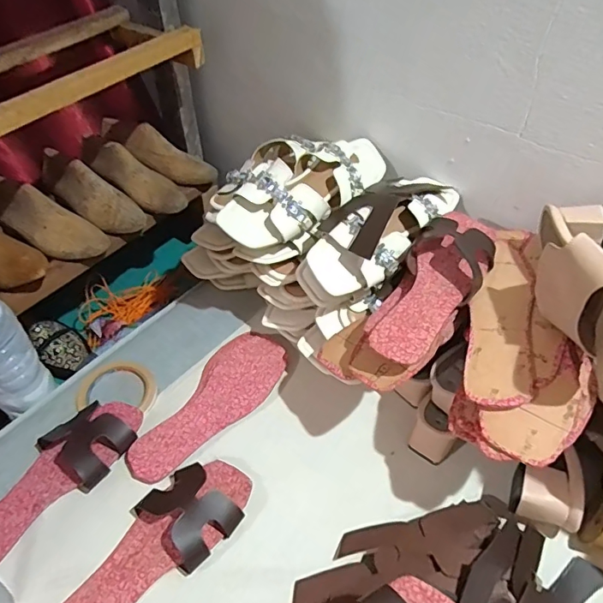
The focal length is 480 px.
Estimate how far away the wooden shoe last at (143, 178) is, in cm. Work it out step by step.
Edge pixels: (95, 149), (181, 211)
Actual span ~ 17.8 cm
Apparent span = sqrt((181 - 95)**2 + (211 - 149)**2) = 106 px
Distance from the camera = focal length * actual span / apparent span = 480 * 17.8 / 106 = 80.6 cm
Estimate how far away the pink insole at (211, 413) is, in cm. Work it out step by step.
Edge pixels: (277, 340), (137, 480)
Actual span ~ 25.5 cm
Apparent span = sqrt((277 - 137)**2 + (480 - 340)**2) = 198 px
Distance from the camera = focal length * actual span / apparent span = 480 * 25.5 / 198 = 61.8 cm
